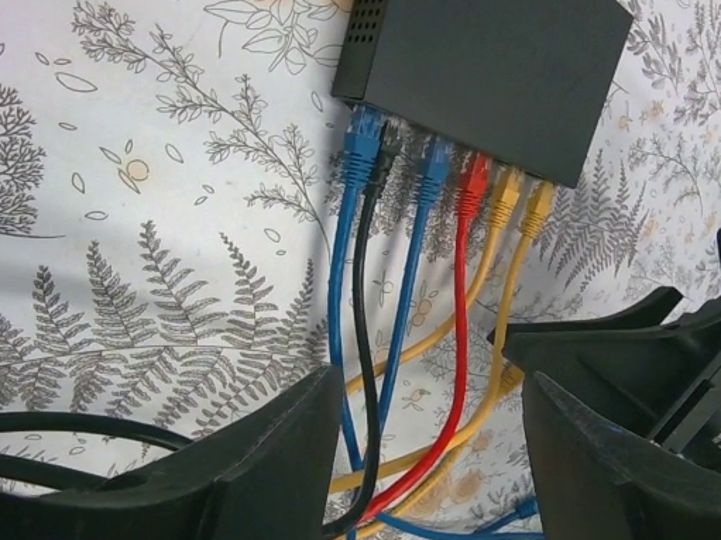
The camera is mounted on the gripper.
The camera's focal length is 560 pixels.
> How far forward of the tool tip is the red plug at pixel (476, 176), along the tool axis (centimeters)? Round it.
15 centimeters.
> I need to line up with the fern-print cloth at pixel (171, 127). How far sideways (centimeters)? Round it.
It's 9 centimeters to the left.
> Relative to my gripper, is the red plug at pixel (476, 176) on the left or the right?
That's right.
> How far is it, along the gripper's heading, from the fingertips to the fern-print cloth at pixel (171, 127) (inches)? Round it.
I'd say 4 inches.
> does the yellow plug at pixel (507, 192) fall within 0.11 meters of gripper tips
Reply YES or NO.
NO.
